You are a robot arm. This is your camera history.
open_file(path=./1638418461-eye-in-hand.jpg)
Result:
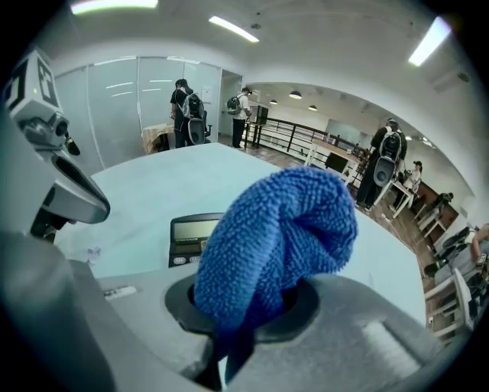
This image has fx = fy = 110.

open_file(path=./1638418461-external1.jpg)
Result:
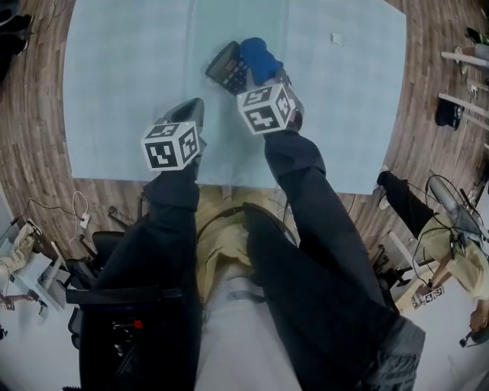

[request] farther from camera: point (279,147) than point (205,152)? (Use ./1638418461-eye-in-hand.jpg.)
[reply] yep
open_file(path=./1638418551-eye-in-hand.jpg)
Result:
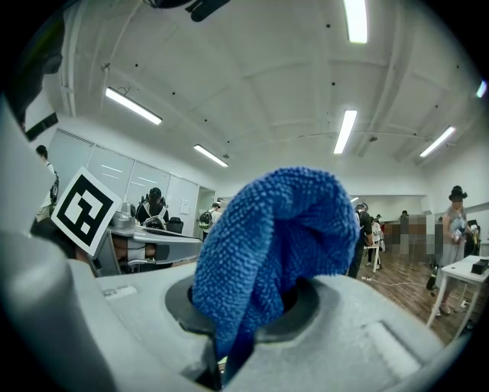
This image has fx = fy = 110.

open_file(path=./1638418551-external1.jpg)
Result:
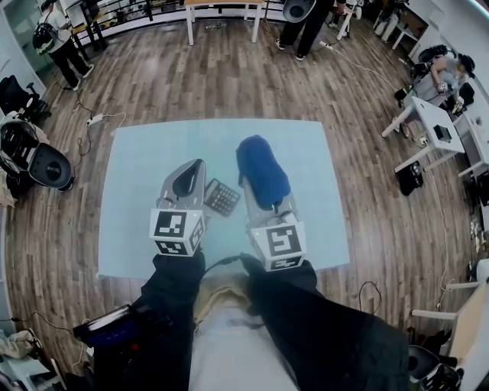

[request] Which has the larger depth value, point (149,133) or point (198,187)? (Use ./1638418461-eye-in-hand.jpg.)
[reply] That's point (149,133).
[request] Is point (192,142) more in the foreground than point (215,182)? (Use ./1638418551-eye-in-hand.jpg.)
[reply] yep
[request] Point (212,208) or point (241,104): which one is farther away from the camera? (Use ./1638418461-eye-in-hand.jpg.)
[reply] Point (241,104).
